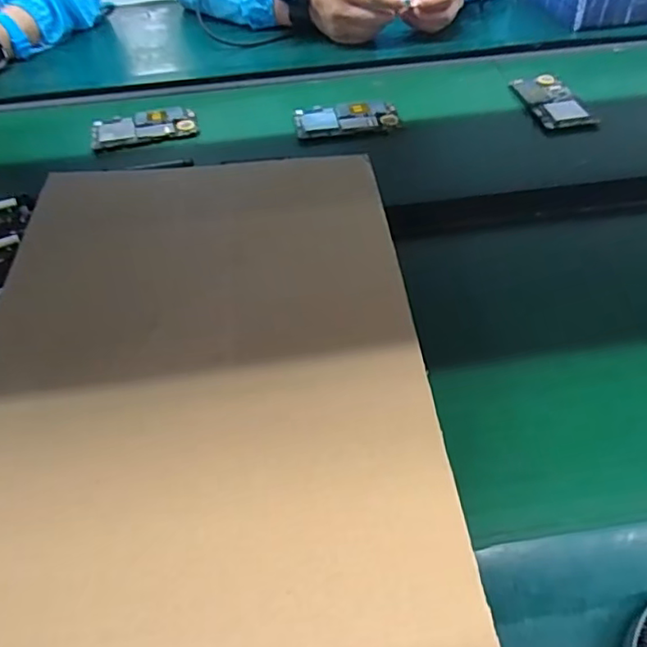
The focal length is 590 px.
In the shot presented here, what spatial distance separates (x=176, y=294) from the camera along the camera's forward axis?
0.42 meters

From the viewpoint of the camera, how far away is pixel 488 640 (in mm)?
269

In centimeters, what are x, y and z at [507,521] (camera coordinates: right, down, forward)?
(11.3, 12.1, 36.2)

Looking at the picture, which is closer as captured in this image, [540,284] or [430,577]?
[430,577]

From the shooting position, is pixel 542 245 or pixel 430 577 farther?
pixel 542 245

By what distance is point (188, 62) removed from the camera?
862mm

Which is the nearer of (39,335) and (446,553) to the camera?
(446,553)

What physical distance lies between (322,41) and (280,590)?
2.600ft

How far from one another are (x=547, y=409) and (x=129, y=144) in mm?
531

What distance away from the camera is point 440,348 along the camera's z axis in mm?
460

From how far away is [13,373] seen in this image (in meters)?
0.38

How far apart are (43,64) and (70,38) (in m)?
0.06

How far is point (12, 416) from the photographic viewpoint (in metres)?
0.36

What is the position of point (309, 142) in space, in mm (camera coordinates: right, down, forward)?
(-16, -209, 676)

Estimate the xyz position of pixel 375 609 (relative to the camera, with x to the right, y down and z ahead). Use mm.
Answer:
(25, 136, 282)

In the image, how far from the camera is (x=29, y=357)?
1.267 ft

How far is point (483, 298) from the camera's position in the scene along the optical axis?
51.7 cm

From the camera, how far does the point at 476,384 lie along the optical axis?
42.9 centimetres

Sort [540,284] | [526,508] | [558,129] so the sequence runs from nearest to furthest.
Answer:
[526,508]
[540,284]
[558,129]

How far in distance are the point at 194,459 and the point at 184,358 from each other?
7.4cm

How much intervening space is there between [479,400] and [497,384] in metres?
0.02

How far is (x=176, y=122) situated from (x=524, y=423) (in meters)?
0.53

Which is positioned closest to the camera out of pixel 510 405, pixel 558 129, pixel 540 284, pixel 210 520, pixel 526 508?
pixel 210 520
